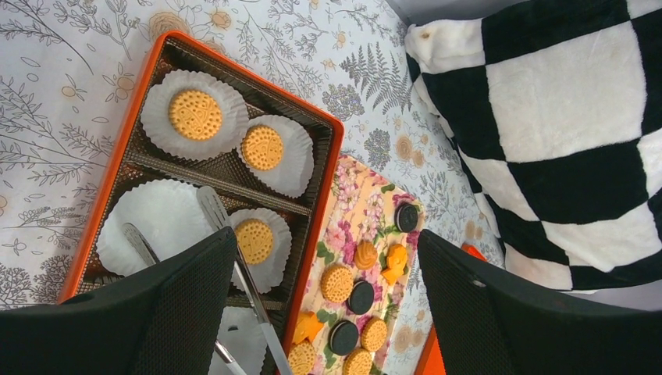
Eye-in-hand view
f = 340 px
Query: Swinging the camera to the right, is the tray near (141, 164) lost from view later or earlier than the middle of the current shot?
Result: earlier
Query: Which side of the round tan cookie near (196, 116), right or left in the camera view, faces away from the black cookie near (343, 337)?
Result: left
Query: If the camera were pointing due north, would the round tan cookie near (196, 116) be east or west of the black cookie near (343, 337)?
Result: west
